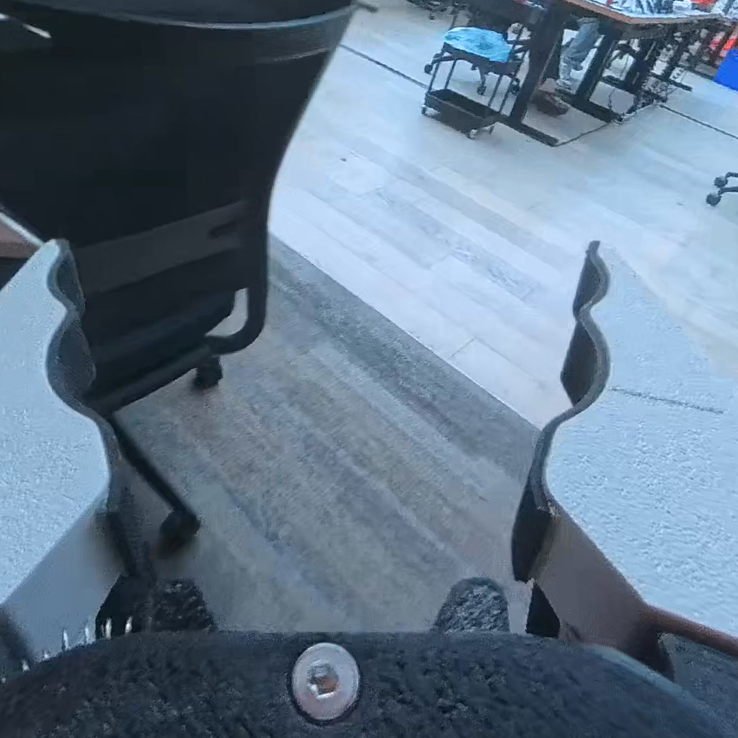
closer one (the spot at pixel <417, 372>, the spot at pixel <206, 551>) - the spot at pixel <206, 551>
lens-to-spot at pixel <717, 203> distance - 129.4 inches
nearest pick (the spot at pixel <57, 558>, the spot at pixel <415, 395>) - the spot at pixel <57, 558>
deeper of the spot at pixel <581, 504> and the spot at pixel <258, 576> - the spot at pixel <258, 576>
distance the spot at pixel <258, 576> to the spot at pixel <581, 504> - 44.4 inches
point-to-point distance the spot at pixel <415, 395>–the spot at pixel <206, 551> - 26.1 inches
